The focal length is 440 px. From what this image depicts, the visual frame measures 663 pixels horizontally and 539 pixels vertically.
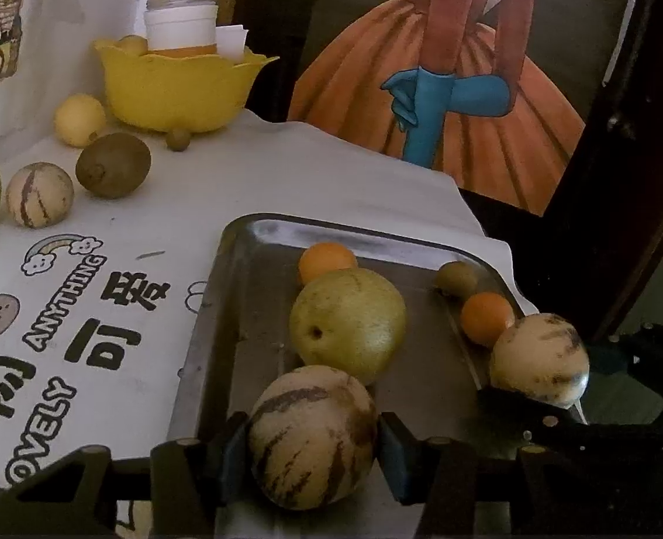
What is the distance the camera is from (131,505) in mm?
124

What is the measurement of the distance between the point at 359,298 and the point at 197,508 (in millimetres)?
125

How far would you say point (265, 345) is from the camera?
0.708 feet

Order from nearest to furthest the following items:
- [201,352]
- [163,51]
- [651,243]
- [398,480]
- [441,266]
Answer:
[398,480] → [201,352] → [441,266] → [163,51] → [651,243]

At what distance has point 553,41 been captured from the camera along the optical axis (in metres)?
0.70

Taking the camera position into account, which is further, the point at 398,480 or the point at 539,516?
the point at 398,480

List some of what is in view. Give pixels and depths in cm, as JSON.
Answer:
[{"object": "large yellow-green fruit", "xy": [348, 325], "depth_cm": 17.8}, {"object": "worktop", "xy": [251, 176], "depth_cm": 40.0}, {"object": "striped melon", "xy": [313, 436], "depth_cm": 12.7}, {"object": "yellow bowl", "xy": [181, 89], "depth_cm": 39.9}, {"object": "metal tray", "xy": [216, 322], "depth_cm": 20.3}]

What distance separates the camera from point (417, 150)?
83.7cm

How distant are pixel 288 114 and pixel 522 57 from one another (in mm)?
477

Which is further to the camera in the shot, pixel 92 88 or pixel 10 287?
pixel 92 88

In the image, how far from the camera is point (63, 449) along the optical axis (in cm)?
13.3

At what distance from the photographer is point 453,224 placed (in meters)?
0.44

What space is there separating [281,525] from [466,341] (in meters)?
0.17

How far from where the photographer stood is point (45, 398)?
14.8cm

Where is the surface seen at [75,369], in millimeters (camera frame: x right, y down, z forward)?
(-115, 42, 167)

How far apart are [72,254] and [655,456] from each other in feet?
1.03

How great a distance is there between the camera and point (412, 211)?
1.401 feet

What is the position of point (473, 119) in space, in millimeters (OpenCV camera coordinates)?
(282, -302, 797)
